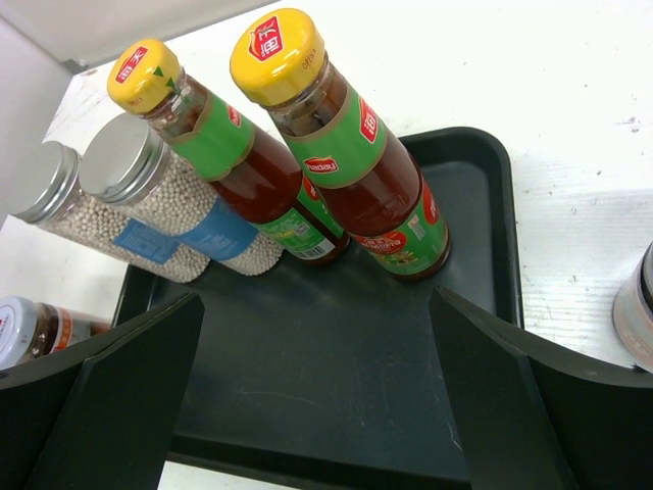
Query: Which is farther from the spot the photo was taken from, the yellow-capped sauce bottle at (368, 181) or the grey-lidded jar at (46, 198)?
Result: the grey-lidded jar
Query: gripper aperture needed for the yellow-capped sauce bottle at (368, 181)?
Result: 4.0 cm
